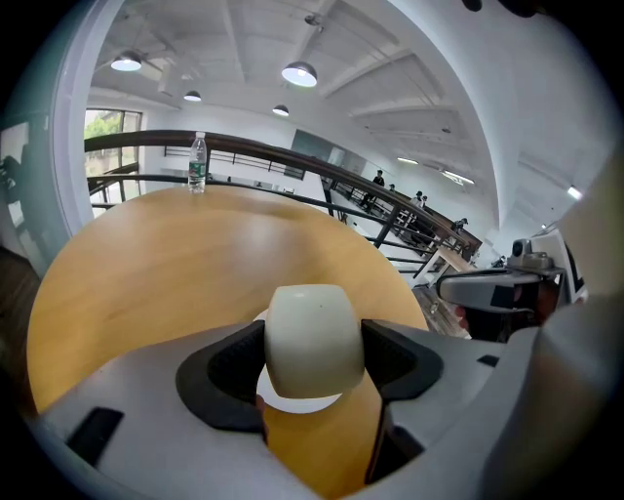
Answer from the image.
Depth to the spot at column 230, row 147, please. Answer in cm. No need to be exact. roughly 54 centimeters
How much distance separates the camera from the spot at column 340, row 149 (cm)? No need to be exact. roughly 561 centimeters
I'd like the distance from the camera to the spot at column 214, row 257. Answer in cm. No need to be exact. roughly 26 centimeters
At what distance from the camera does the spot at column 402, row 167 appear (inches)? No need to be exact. roughly 233 inches
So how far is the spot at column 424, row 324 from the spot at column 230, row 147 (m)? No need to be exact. roughly 0.96 meters
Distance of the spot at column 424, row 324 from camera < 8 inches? no
